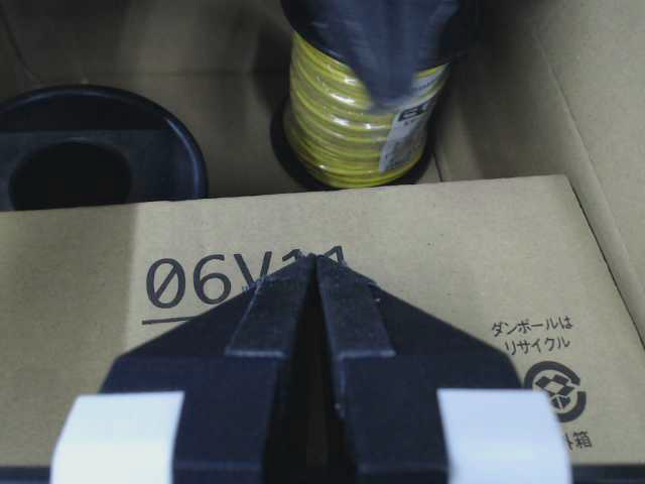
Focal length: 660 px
Please tell me whether pixel (473, 371) or pixel (413, 218) is farther from the camera.
pixel (413, 218)
what depth is pixel (337, 309) at
Measure in cm. Leave out the unit.
12.2
dist pixel (473, 371) to pixel (413, 218)? Measure in cm. Leave out the unit.
10.0
Compare pixel (503, 383) with pixel (71, 227): which one is closer to the camera?
pixel (503, 383)
How far from the camera would you say pixel (463, 376) is? Measure in cm. Leave out the unit.
8.8
Camera distance of pixel (409, 441)? Measure in cm. Leave out the unit.
7.9
Can you measure pixel (409, 441) to pixel (337, 309)? Measure in cm. Leave out the unit.
4.5
